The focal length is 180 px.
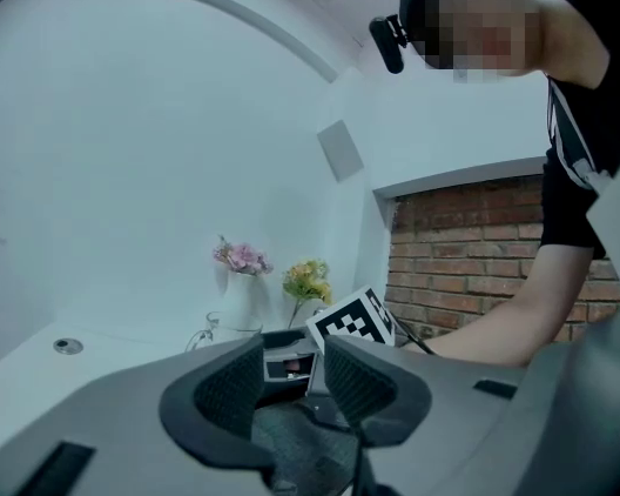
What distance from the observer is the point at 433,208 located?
62.0 cm

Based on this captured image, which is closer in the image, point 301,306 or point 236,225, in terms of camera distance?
point 236,225

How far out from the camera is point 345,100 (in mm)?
630

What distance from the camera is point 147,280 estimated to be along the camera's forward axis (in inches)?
12.50

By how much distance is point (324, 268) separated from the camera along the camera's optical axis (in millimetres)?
543

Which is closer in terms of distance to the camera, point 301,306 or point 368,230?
point 301,306

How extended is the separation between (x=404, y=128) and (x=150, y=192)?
90.7 cm

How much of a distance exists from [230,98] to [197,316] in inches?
27.08

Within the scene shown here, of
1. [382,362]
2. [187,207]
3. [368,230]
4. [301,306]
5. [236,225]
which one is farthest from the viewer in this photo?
[368,230]

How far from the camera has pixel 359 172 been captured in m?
0.683

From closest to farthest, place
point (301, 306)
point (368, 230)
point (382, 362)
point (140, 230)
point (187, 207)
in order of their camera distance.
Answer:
point (382, 362), point (140, 230), point (187, 207), point (301, 306), point (368, 230)

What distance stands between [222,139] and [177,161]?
0.500 feet

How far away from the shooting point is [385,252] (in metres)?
0.715

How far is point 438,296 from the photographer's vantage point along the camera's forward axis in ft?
1.736

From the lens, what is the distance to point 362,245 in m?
0.622

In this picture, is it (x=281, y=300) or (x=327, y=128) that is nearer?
(x=281, y=300)

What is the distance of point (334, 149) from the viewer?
0.701m

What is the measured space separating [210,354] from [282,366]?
12.6cm

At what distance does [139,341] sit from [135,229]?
27.2cm

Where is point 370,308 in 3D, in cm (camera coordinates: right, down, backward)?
(5.8, 5.7, -16.0)

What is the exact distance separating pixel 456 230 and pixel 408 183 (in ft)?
0.789

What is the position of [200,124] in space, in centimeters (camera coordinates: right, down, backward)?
(-31.1, -36.6, -40.2)

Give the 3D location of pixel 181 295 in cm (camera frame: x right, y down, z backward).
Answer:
(-31.8, 11.7, -36.7)
